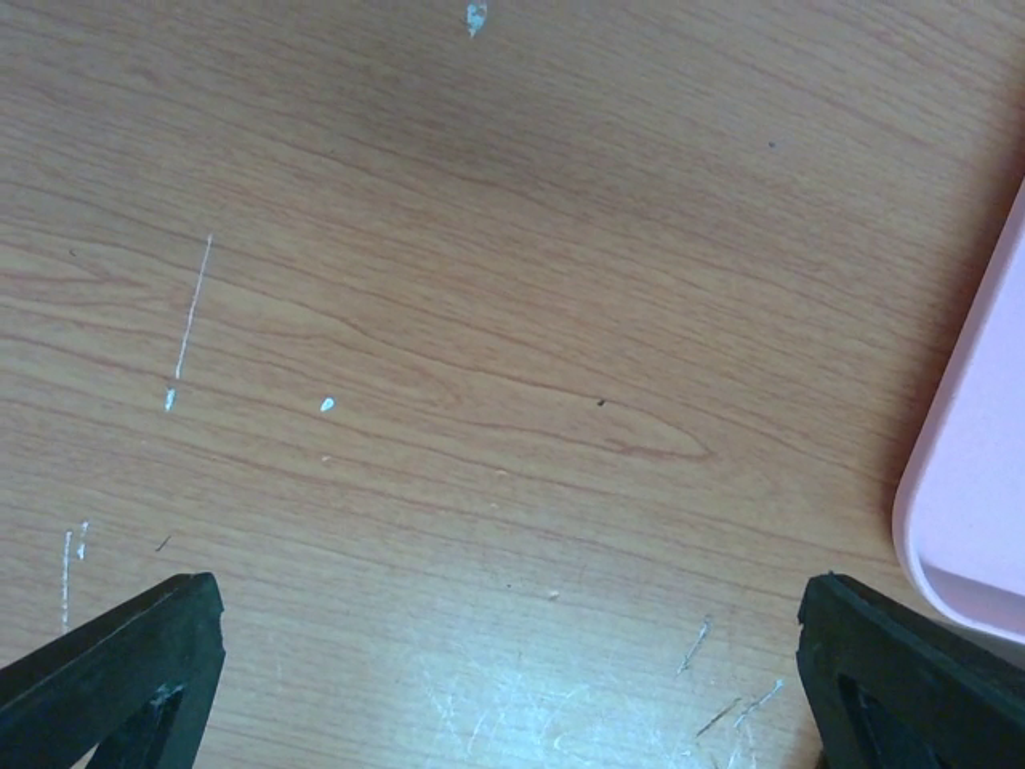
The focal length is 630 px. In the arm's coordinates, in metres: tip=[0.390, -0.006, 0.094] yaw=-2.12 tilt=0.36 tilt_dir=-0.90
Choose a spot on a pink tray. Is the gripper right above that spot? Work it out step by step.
Pink tray: pixel (958, 508)
Going straight down, the gripper lands at: (474, 484)
Offset right in the image ≈ 0.148 m
Offset up in the image ≈ -0.012 m
Image right, in the arm's axes = (cos(yaw), sin(yaw)) = (cos(-2.12), sin(-2.12)) = (-0.522, -0.853)
Image up, in the arm's axes = (-sin(yaw), cos(yaw)) = (0.853, -0.522)
Move = offset right × image right + offset up × image up = 0.148 × (-0.522, -0.853) + (-0.012) × (0.853, -0.522) = (-0.087, -0.120) m
New position = tip + move = (0.390, -0.006) + (-0.087, -0.120) = (0.303, -0.126) m
Distance to move = √((-0.087)² + (-0.120)²) = 0.148 m
Lined up (within 0.02 m)? 0.148 ≥ 0.02, so no
